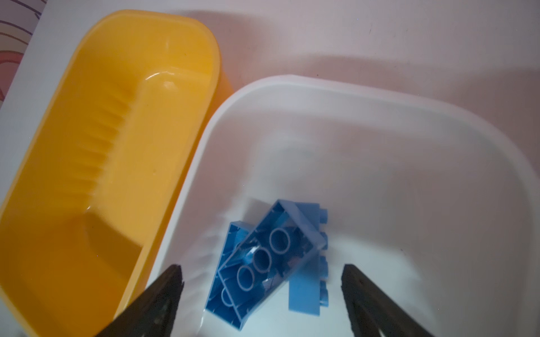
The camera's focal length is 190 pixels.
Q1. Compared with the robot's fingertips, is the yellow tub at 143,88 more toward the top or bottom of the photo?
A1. Top

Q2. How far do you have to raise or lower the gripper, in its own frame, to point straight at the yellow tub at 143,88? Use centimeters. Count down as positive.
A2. -6.4

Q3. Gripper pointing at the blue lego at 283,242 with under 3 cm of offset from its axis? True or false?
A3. True

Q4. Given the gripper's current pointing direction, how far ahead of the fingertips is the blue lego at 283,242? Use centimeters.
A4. 2.8

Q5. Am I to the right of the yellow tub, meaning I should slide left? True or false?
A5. True

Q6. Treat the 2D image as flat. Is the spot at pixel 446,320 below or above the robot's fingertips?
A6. Below

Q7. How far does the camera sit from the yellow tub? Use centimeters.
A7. 23.0

